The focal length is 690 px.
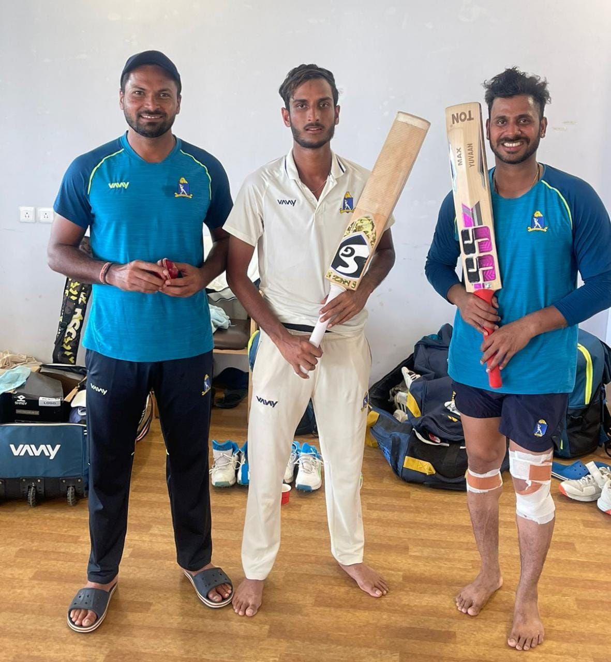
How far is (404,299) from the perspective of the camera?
385 cm

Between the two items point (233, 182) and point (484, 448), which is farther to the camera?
point (233, 182)

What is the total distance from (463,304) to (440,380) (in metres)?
1.42

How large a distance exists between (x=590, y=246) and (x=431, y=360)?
6.03 ft

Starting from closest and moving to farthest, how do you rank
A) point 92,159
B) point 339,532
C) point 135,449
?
1. point 92,159
2. point 339,532
3. point 135,449

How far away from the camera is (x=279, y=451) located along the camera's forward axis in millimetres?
2080

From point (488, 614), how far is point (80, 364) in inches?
106

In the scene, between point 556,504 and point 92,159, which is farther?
point 556,504

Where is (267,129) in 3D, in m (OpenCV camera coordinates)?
(-0.20, -1.08, 3.69)

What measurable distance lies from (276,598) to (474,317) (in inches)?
43.2

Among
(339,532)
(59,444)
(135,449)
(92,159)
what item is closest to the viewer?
(92,159)

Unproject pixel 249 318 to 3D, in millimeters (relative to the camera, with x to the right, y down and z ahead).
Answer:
(-302, -68, 3738)

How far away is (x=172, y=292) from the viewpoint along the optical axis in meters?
1.84

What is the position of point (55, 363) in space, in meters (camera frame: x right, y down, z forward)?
(-1.32, 0.17, 3.65)

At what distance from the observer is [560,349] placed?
1.91m

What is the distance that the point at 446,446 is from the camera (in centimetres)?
305

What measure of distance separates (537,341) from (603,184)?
208 centimetres

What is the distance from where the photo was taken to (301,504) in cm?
287

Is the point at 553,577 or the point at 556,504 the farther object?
the point at 556,504

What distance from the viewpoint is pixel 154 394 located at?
2.04m

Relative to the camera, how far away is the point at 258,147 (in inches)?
147

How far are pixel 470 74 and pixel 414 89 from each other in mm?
289

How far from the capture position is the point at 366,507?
285cm
